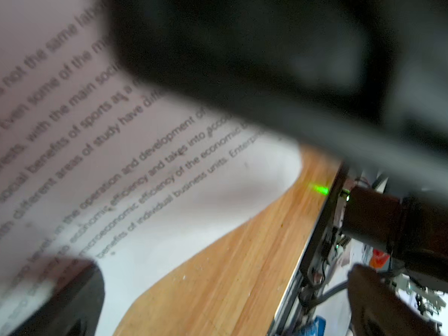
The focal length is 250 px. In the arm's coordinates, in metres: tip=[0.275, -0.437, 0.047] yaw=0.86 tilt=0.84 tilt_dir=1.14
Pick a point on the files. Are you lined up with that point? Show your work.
Files: pixel (129, 188)
Going straight down, the gripper lands at: (162, 234)
Gap right in the image: about -0.014 m
Gap up in the image: about 0.027 m
Image right, in the arm's axes = (cos(yaw), sin(yaw)) = (cos(0.86), sin(0.86)) = (0.652, 0.758)
Image up, in the arm's axes = (-sin(yaw), cos(yaw)) = (-0.758, 0.652)
Move = gap right * image right + gap up * image up = -0.014 * (0.652, 0.758) + 0.027 * (-0.758, 0.652) = (-0.030, 0.007) m
Goal = tip + move = (0.275, -0.437) + (-0.030, 0.007) = (0.245, -0.430) m
Length of the move = sqrt((-0.030)^2 + 0.007^2) = 0.031 m
Lined up (within 0.02 m)? 0.031 >= 0.02, so no
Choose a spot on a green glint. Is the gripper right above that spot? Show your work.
Green glint: pixel (319, 189)
Going straight down, the gripper lands at: (162, 234)
Gap right in the image: about 0.195 m
Gap up in the image: about -0.051 m, after correcting for the viewing angle (in raw pixels, the point is above the landing spot)
Image right, in the arm's axes = (cos(yaw), sin(yaw)) = (cos(0.86), sin(0.86)) = (0.652, 0.758)
Image up, in the arm's axes = (-sin(yaw), cos(yaw)) = (-0.758, 0.652)
Move = gap right * image right + gap up * image up = 0.195 * (0.652, 0.758) + (-0.051) * (-0.758, 0.652) = (0.166, 0.115) m
Goal = tip + move = (0.275, -0.437) + (0.166, 0.115) = (0.441, -0.322) m
Length of the move = sqrt(0.166^2 + 0.115^2) = 0.202 m
Lined up (within 0.02 m)? 0.202 >= 0.02, so no
